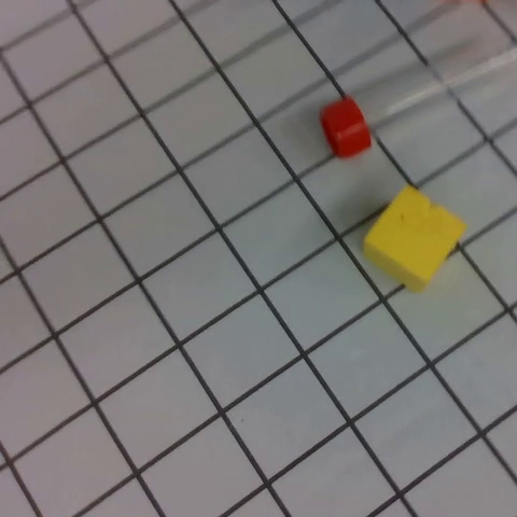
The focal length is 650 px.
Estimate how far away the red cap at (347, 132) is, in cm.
31.9
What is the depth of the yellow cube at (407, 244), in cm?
32.1
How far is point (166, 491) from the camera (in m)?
0.308
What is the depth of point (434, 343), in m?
0.322
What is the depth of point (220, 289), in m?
0.333
